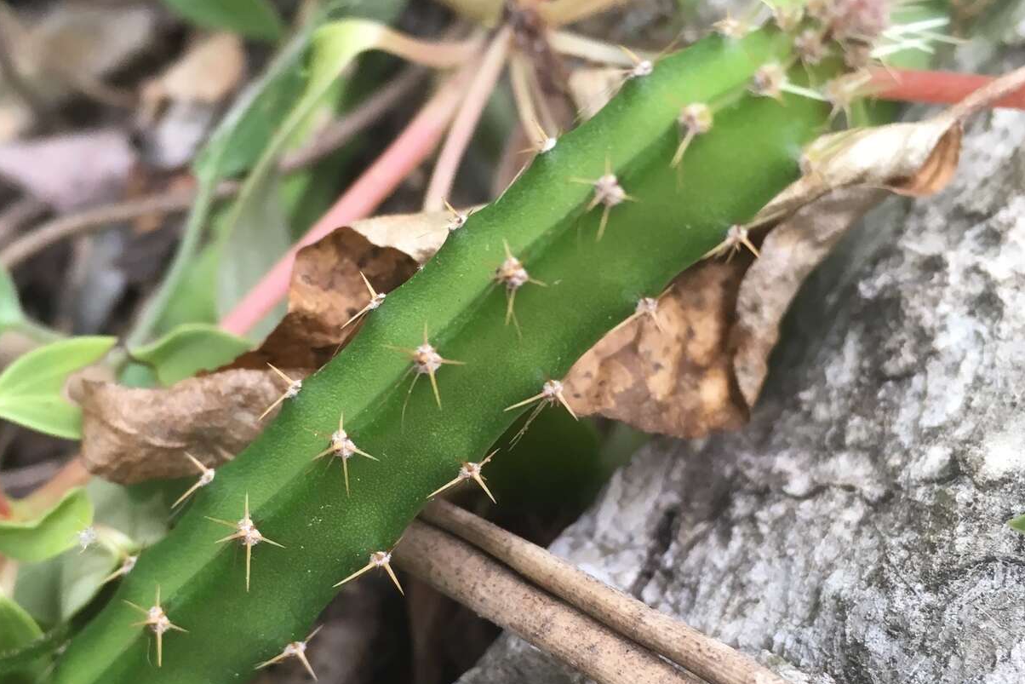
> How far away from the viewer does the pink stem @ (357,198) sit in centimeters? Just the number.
20.7
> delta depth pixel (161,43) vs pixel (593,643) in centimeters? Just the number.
12.3
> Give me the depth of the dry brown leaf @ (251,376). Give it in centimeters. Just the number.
18.3
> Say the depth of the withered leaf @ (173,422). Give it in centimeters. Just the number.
18.5
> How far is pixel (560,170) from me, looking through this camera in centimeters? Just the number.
17.2
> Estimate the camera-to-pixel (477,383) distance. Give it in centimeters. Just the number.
17.1
